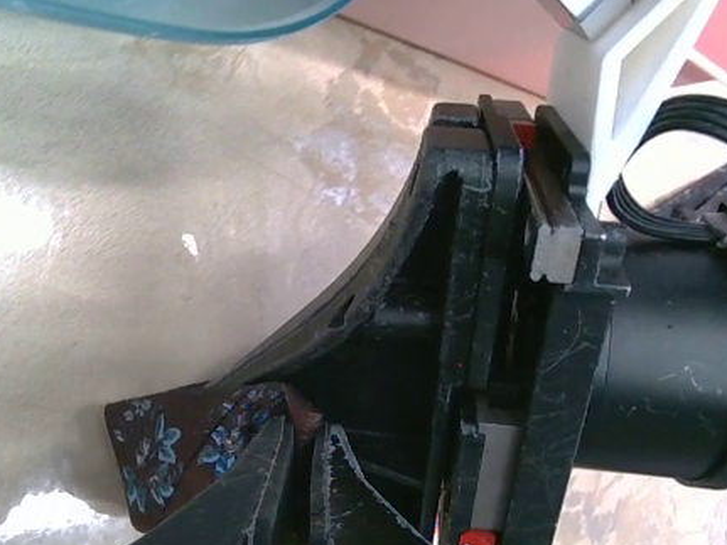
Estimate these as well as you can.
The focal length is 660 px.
In camera coordinates, the fabric near (154, 453) has a depth of 6 inches.
The distance from the camera to pixel (572, 542) is 14 inches.
A string stretched from pixel (0, 253) to pixel (572, 542) would measure 13 inches.
The camera's distance to pixel (373, 464) comes out to 4 inches.
Measured from the camera, the farther of pixel (675, 205) and pixel (70, 297) is pixel (675, 205).
The distance of pixel (70, 297) from the fabric near (154, 453) is about 2 inches.
Of pixel (0, 253) and pixel (427, 68), the camera is farther from pixel (427, 68).
The camera sees pixel (285, 186) at a depth of 9 inches.
